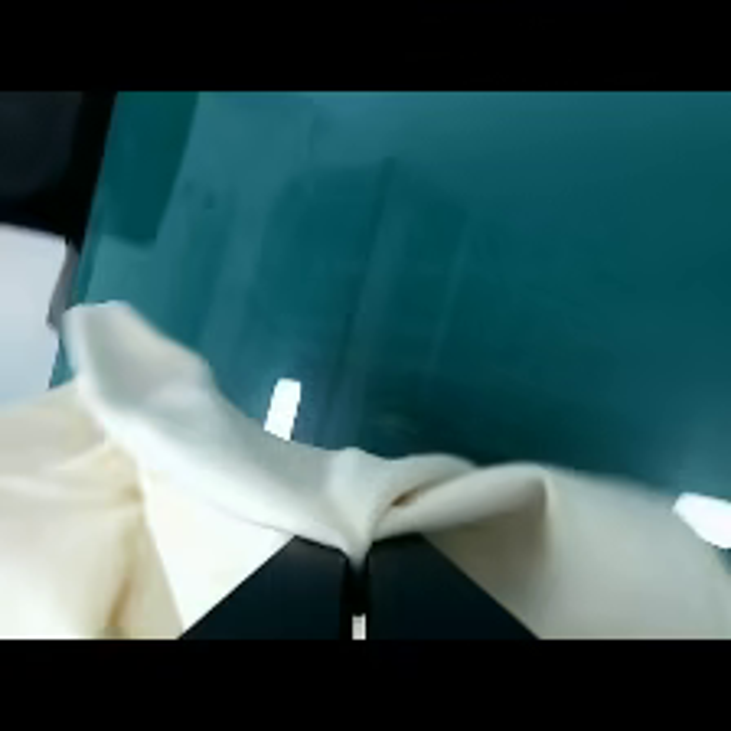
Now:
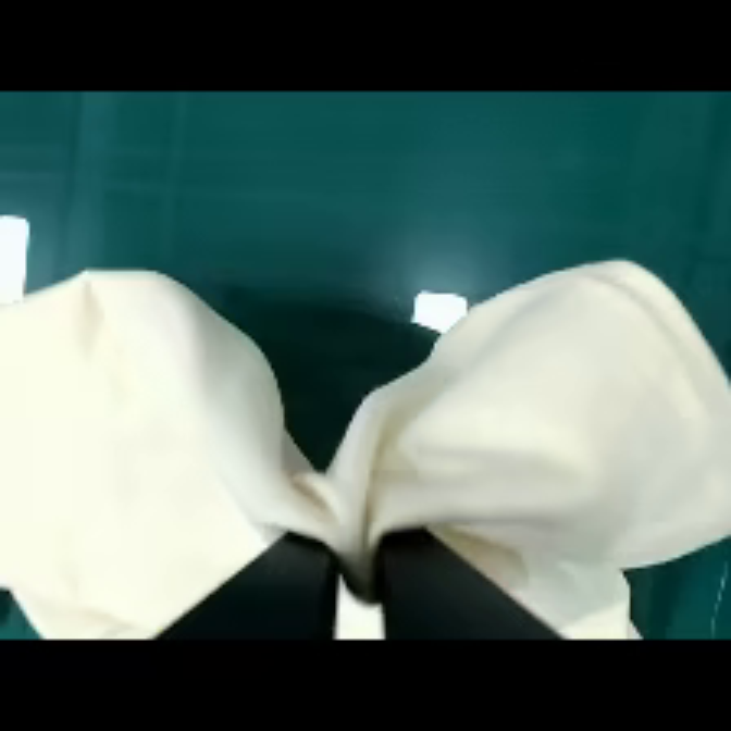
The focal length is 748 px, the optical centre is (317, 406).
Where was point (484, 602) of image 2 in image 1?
on the gripper
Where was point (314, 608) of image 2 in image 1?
on the gripper
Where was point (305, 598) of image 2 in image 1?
on the gripper
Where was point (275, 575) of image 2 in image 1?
on the gripper
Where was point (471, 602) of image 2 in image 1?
on the gripper
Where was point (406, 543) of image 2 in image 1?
on the gripper
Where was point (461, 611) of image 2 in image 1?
on the gripper
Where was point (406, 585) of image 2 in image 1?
on the gripper
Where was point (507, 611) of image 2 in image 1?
on the gripper
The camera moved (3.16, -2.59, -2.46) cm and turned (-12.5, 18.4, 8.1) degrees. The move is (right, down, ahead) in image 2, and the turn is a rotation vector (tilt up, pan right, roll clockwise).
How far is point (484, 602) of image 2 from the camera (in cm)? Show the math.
In image 1: it moves with the camera, so can't triangulate
Depth by eye ≈ 11.6 cm
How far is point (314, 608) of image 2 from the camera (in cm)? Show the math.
In image 1: it moves with the camera, so can't triangulate
Depth by eye ≈ 11.4 cm
